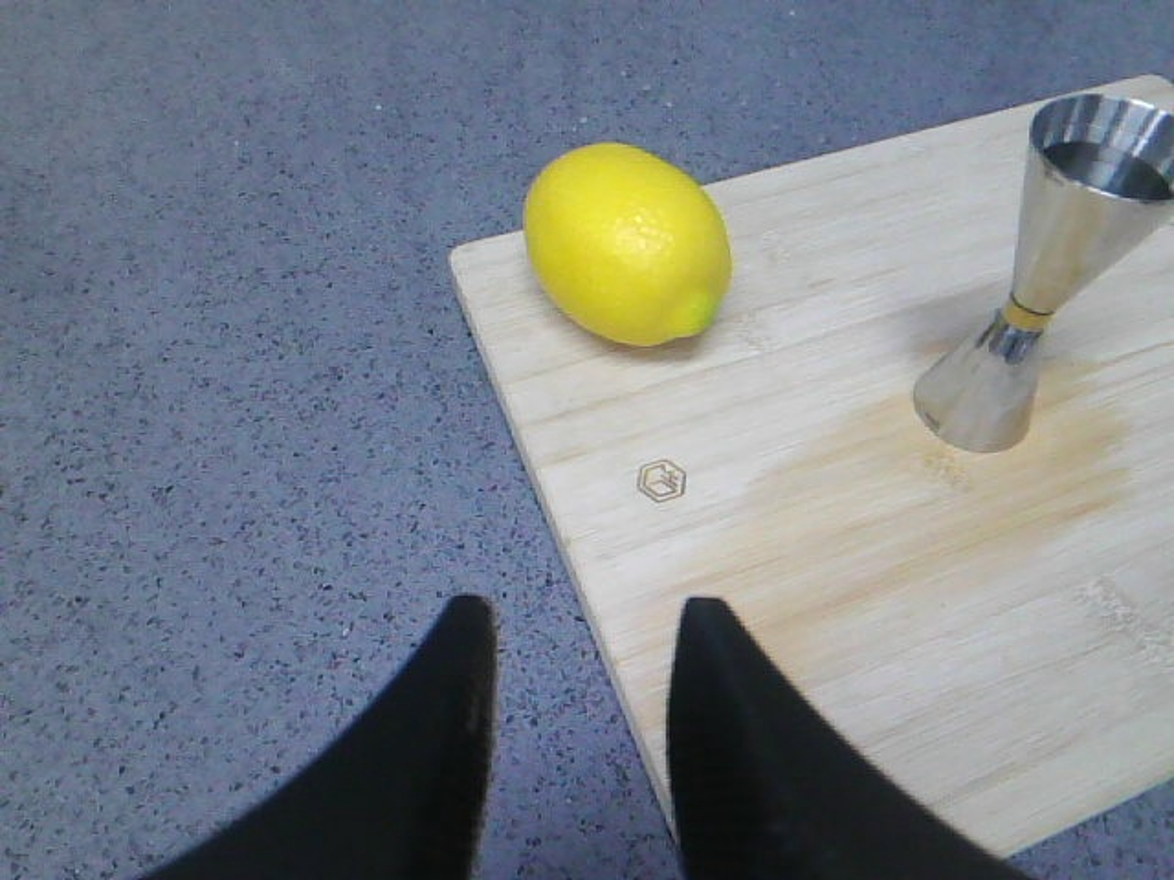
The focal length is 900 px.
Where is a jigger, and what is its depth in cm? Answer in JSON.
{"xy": [1097, 175], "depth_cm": 25.2}
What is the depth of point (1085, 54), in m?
0.50
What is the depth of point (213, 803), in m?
0.26
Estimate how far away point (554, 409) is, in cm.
32.7
